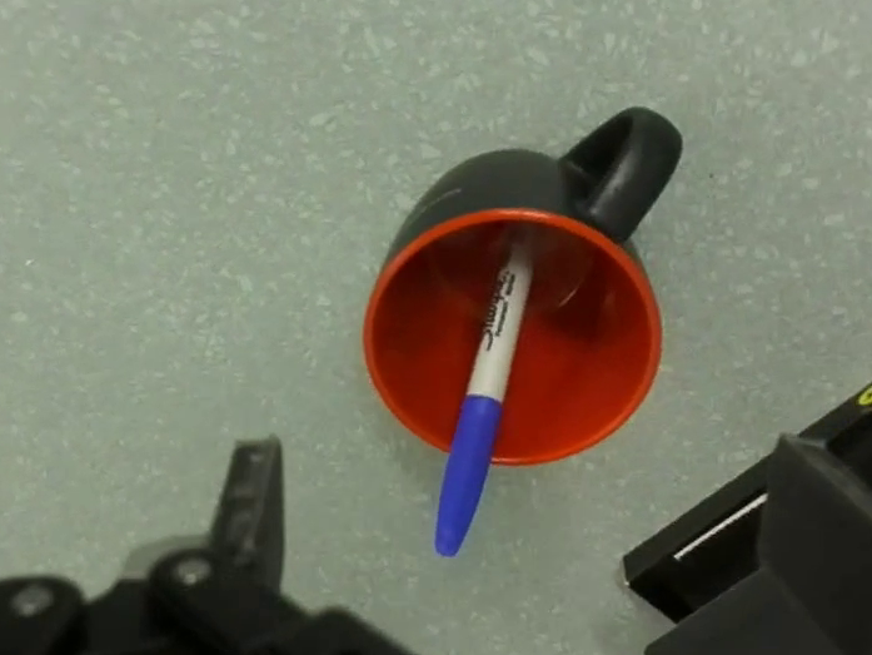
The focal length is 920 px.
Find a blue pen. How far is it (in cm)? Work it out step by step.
Position in the image: (503, 322)
Edge pixels: (443, 555), (527, 245)
Span in the image = √((527 - 443)² + (555 - 245)²) = 321 px
Real span ≈ 10.8 cm
Distance from the camera = focal length × real span / span in the image = 920 × 10.8 / 321 = 31.0 cm
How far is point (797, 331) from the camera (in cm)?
35.4
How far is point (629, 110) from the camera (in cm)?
27.8
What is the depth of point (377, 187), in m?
0.353
